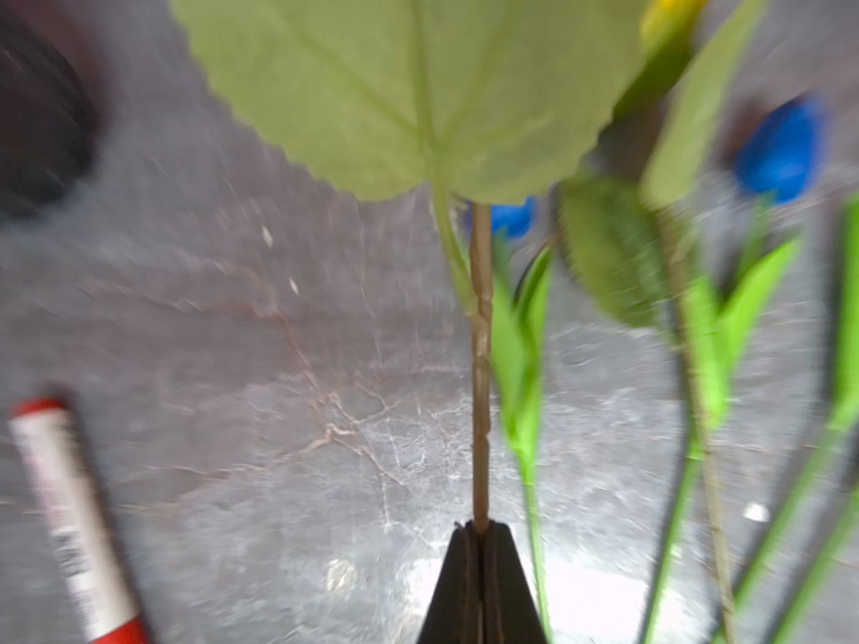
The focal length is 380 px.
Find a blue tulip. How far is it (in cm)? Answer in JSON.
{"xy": [776, 165], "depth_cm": 17.9}
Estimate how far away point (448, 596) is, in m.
0.07
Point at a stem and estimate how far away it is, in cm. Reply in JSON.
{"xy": [776, 530], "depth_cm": 19.3}
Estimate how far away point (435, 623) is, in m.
0.06
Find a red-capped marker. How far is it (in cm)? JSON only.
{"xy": [41, 425], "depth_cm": 17.5}
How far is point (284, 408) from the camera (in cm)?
19.2
